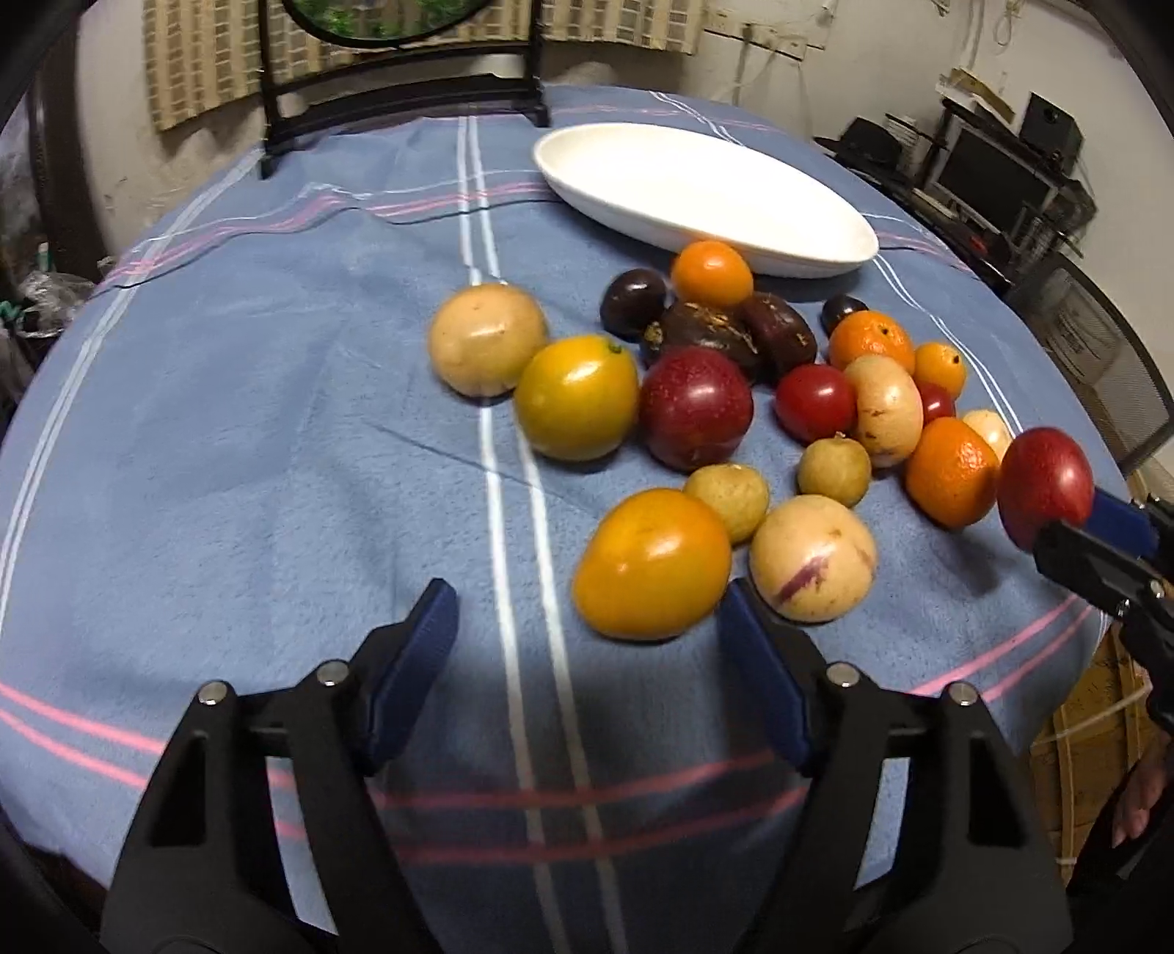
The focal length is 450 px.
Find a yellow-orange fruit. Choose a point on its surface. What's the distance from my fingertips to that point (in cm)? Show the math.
Where the fingertips would meet: at (585, 583), depth ≈ 13.1 cm
Yellow-orange fruit: at (650, 562), depth ≈ 10.0 cm
Ahead = object depth - fingertip depth = 10.0 - 13.1 = -3.1 cm
Right of the fingertips ≈ 1.5 cm
Down from the fingertips ≈ -1.3 cm
Total distance = sqrt(ahead^2 + right^2 + down^2) = sqrt((-3.1)^2 + 1.5^2 + (-1.3)^2) = 3.7 cm
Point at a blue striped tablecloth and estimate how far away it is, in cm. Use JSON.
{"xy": [257, 441], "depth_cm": 13.8}
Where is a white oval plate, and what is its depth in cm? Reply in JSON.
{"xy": [705, 195], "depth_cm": 29.7}
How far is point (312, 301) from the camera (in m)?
0.188
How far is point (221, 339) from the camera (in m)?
0.170
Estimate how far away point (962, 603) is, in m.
0.121
